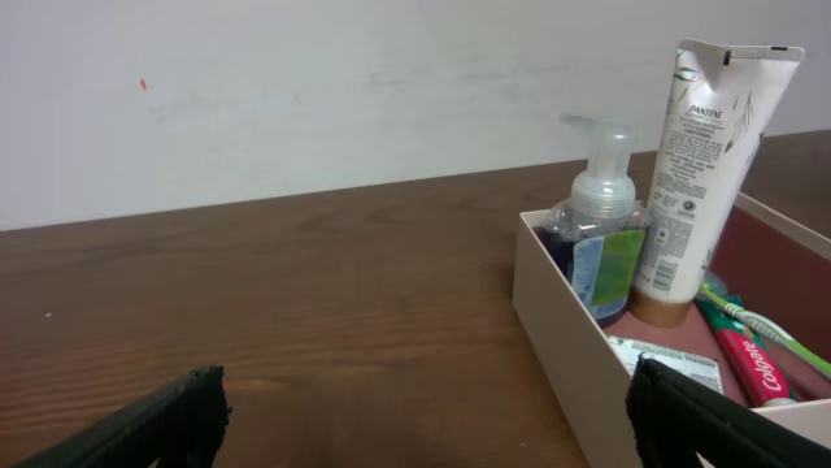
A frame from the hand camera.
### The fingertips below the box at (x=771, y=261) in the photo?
Yes.

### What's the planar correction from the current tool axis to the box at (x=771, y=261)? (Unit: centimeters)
27 cm to the right, 9 cm down.

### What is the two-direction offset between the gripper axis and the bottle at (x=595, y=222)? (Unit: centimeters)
12 cm to the right, 5 cm down.

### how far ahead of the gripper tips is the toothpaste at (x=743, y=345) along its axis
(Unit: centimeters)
About 16 cm.

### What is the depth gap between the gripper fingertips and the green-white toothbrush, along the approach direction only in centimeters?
About 23 cm.

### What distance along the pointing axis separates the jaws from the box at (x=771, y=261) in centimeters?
About 21 cm.

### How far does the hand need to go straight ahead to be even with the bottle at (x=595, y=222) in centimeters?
About 19 cm.

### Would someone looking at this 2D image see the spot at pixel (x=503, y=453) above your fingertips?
No.

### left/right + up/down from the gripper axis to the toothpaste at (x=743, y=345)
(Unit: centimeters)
23 cm to the right, 13 cm down.

